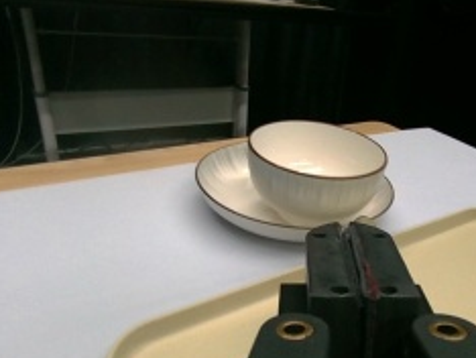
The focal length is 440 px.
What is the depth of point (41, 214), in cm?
36.2
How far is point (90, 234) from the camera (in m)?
0.347
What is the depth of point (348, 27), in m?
1.340
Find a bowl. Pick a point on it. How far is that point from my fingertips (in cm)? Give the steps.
Where the fingertips would meet: pixel (339, 269), depth: about 11.4 cm
Bowl: pixel (318, 163), depth: about 40.5 cm
Ahead = object depth - fingertip depth = 40.5 - 11.4 = 29.1 cm
Right of the fingertips: about 0.6 cm
Down from the fingertips: about -7.8 cm
Straight-line distance = sqrt(ahead^2 + right^2 + down^2) = sqrt(29.1^2 + 0.6^2 + (-7.8)^2) = 30.1 cm
